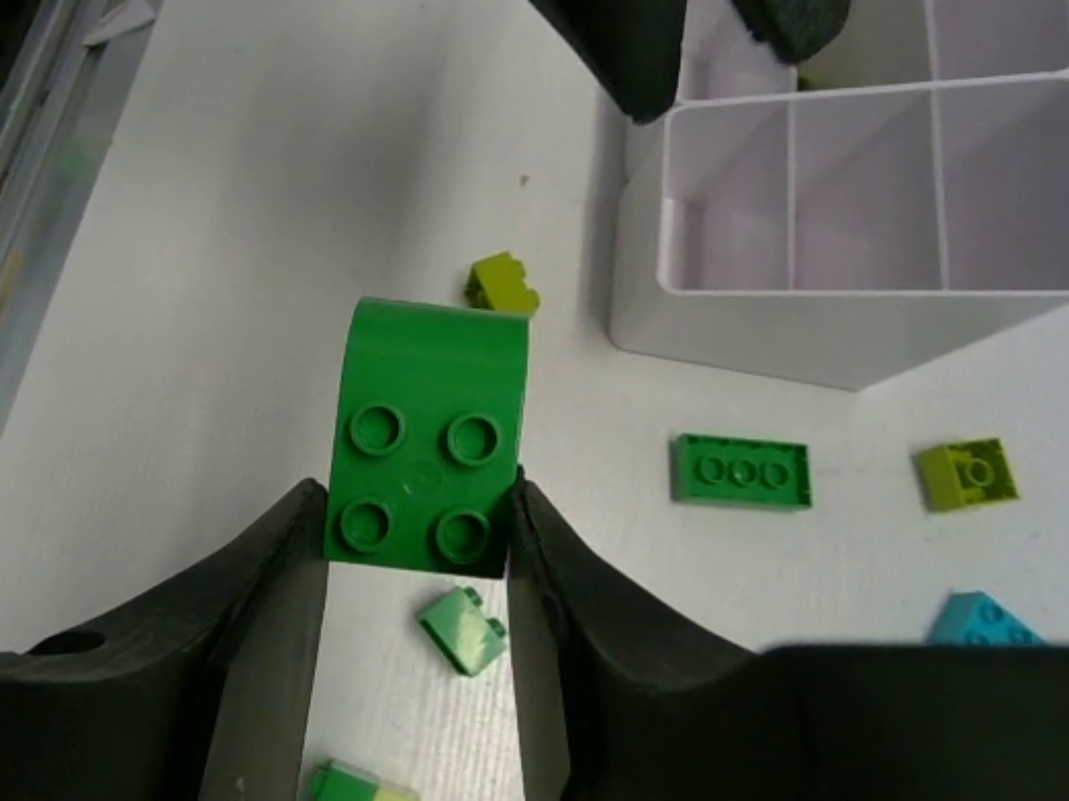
Query: An arrow in the image starts at the small dark green lego seen at (x=718, y=468) and ends at the green brick seen at (x=432, y=397). Ignoring vertical movement, which way does it point, right or left?
1) right
2) left
Result: 2
Query: If I add a logo on one half, which half keeps it off the small dark green lego seen at (x=718, y=468), right or left?
1) right
2) left
Result: 2
